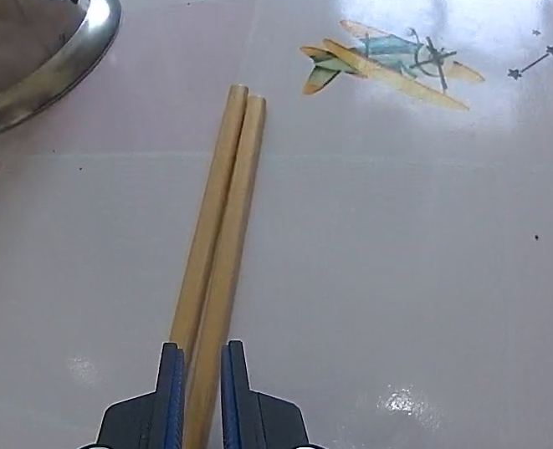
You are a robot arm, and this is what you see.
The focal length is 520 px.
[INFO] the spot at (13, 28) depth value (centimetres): 19
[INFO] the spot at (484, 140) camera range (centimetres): 17
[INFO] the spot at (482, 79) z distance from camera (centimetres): 18
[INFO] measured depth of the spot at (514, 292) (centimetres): 14
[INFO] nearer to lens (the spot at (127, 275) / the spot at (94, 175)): spot at (127, 275)
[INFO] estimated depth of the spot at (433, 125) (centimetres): 17
